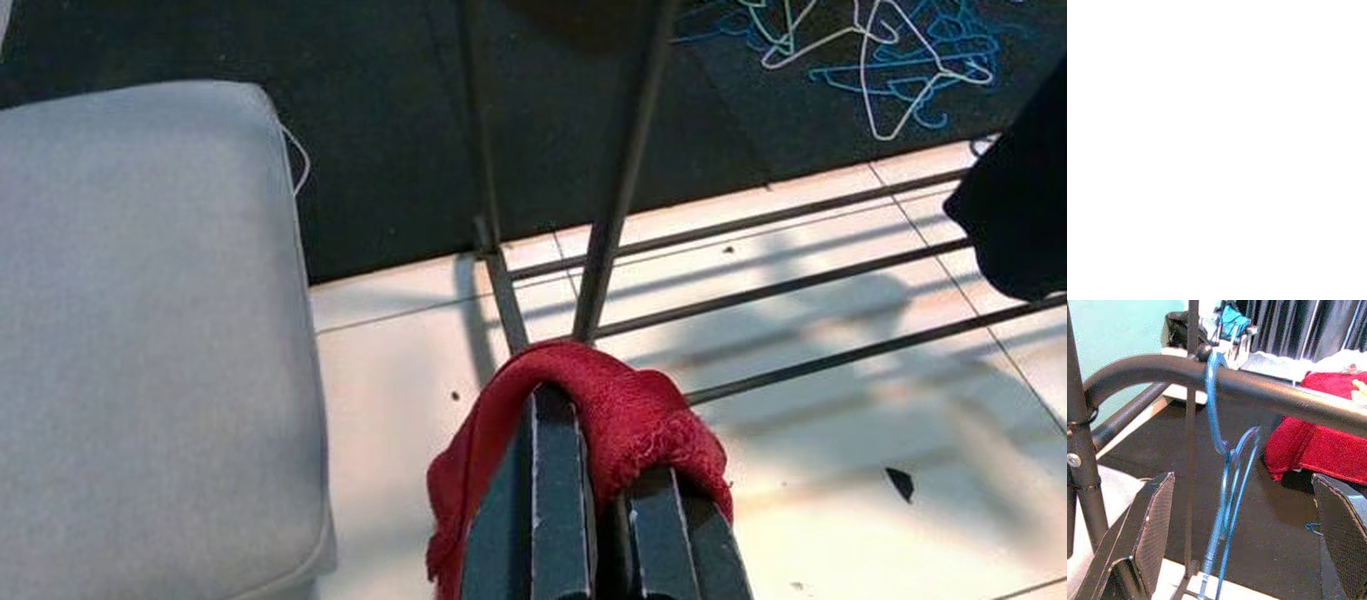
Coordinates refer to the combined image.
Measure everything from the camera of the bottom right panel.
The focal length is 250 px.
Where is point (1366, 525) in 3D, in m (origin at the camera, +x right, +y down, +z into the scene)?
(0.045, 0.023, 0.074)

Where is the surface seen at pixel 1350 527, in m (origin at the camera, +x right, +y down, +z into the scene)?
(0.042, 0.024, 0.079)

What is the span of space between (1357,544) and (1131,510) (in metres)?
0.071

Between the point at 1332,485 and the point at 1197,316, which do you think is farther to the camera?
the point at 1197,316

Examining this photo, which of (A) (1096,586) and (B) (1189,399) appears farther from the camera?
(B) (1189,399)

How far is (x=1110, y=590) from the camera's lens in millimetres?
66

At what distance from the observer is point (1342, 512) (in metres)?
0.084

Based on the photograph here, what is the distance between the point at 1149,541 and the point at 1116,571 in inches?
0.50

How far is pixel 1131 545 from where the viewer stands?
70mm

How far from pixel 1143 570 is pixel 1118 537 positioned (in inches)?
0.47

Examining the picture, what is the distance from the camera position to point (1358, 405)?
16.6cm

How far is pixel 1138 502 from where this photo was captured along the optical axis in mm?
84

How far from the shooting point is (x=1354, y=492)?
8.7 centimetres

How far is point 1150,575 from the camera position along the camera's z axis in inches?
3.10

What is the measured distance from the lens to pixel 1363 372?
143.9cm

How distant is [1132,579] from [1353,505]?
7.0 centimetres

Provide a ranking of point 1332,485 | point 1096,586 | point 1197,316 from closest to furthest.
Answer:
point 1096,586 → point 1332,485 → point 1197,316
